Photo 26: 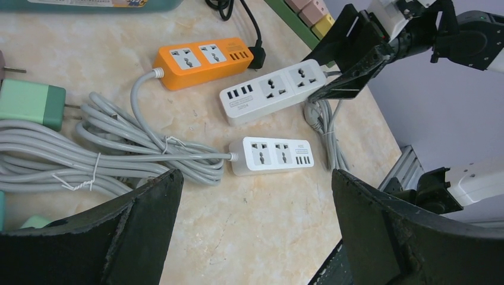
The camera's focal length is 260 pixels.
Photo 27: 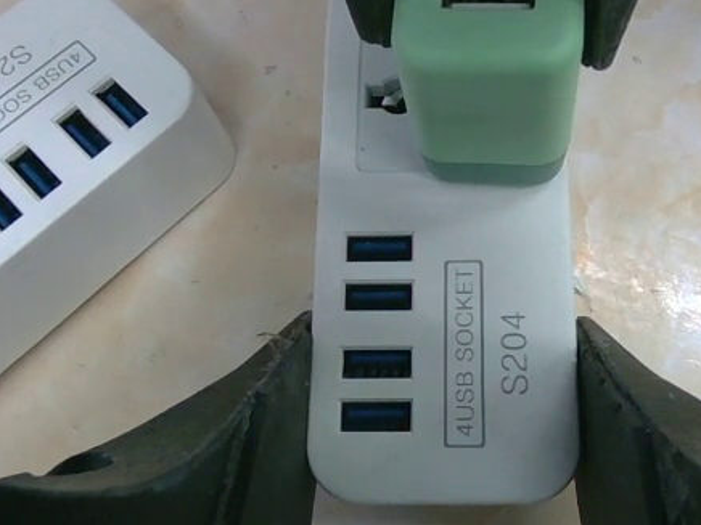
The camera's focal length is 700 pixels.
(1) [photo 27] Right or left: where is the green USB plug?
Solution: Right.
